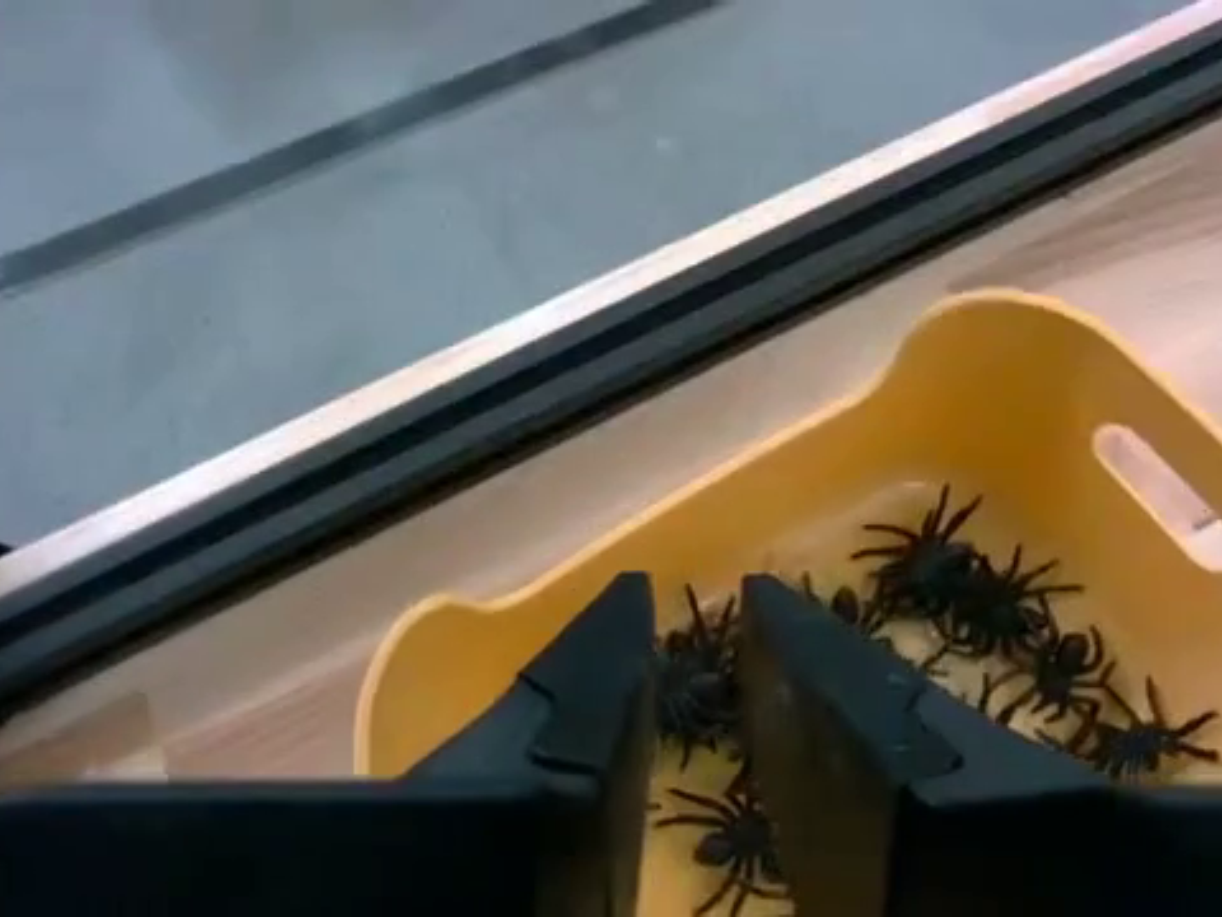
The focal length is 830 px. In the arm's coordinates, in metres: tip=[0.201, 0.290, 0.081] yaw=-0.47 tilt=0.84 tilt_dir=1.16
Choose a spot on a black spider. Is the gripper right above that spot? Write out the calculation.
Black spider: pixel (693, 706)
Going straight down, the gripper lands at: (695, 719)
Offset right in the image: about 0.000 m
Offset up in the image: about 0.002 m
Image right, in the arm's axes = (cos(yaw), sin(yaw)) = (cos(-0.47), sin(-0.47)) = (0.892, -0.453)
Image up, in the arm's axes = (-sin(yaw), cos(yaw)) = (0.453, 0.892)
Move = offset right * image right + offset up * image up = 0.000 * (0.892, -0.453) + 0.002 * (0.453, 0.892) = (0.001, 0.002) m
Goal = tip + move = (0.201, 0.290) + (0.001, 0.002) = (0.202, 0.292) m
Length of the move = sqrt(0.001^2 + 0.002^2) = 0.002 m
Lined up (within 0.02 m)? 0.002 < 0.02, so yes
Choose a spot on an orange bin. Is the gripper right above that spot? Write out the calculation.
Orange bin: pixel (1024, 383)
Going straight down, the gripper lands at: (695, 719)
Offset right in the image: about 0.069 m
Offset up in the image: about 0.059 m
Image right, in the arm's axes = (cos(yaw), sin(yaw)) = (cos(-0.47), sin(-0.47)) = (0.892, -0.453)
Image up, in the arm's axes = (-sin(yaw), cos(yaw)) = (0.453, 0.892)
Move = offset right * image right + offset up * image up = 0.069 * (0.892, -0.453) + 0.059 * (0.453, 0.892) = (0.088, 0.021) m
Goal = tip + move = (0.201, 0.290) + (0.088, 0.021) = (0.289, 0.311) m
Length of the move = sqrt(0.088^2 + 0.021^2) = 0.090 m
Lined up (within 0.02 m)? 0.090 >= 0.02, so no
